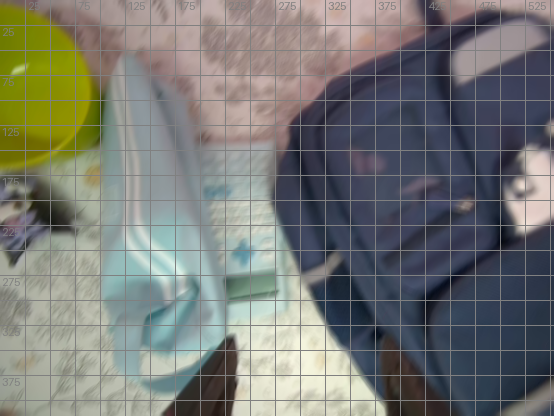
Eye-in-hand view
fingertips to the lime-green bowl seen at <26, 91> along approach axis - 7.2 inches
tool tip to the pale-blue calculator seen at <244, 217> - 6.6 inches
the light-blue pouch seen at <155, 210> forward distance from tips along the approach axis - 4.0 inches
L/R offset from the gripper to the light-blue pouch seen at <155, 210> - 4.5 inches to the left
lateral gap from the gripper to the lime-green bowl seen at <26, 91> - 10.1 inches to the left
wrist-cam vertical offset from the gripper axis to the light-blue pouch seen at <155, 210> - 0.3 inches up
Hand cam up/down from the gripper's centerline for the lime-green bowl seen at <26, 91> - up
